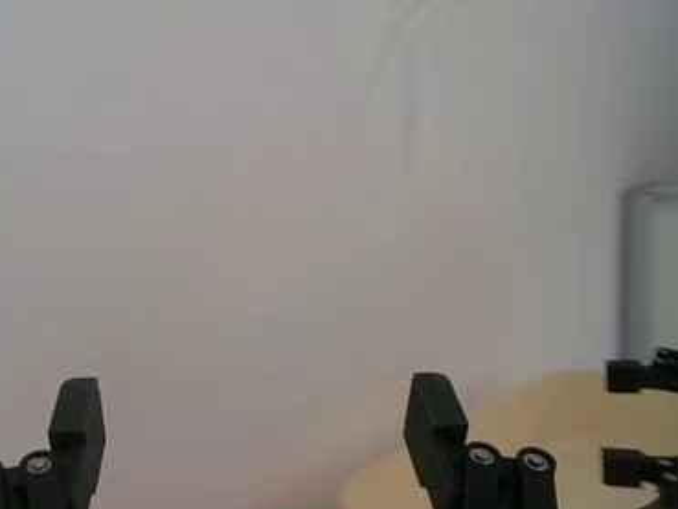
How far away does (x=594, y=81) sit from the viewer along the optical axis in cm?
88.7

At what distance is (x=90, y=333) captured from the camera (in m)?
0.448

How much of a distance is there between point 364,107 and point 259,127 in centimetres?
11.6

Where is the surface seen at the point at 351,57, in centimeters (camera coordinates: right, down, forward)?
(0.8, -15.8, 61.4)

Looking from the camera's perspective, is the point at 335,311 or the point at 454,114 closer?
the point at 335,311

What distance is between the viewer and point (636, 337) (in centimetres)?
98.8

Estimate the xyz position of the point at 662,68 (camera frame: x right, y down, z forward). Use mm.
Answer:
(406, -232, 1002)

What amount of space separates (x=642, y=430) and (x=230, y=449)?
15.69 inches

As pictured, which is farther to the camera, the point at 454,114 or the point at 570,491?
the point at 454,114

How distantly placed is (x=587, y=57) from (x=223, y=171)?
0.525m

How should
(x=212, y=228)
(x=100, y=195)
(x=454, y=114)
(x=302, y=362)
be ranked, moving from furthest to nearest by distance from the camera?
(x=454, y=114), (x=302, y=362), (x=212, y=228), (x=100, y=195)

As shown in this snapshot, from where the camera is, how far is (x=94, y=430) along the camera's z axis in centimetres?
15.7

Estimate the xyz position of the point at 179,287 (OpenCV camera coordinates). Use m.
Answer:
(-0.112, 0.023, 0.497)

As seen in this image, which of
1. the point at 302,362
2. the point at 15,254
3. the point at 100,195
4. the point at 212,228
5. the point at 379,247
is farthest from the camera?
the point at 379,247

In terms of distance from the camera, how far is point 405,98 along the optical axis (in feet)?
2.175

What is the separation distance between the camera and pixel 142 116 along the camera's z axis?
472 millimetres

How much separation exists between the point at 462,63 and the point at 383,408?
33.1cm

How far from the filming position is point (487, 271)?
2.511 ft

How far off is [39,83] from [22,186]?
0.201ft

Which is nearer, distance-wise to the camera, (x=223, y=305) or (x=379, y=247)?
(x=223, y=305)

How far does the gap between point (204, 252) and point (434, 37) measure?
1.033ft

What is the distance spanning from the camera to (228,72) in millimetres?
523

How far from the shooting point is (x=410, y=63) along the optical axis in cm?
66.7
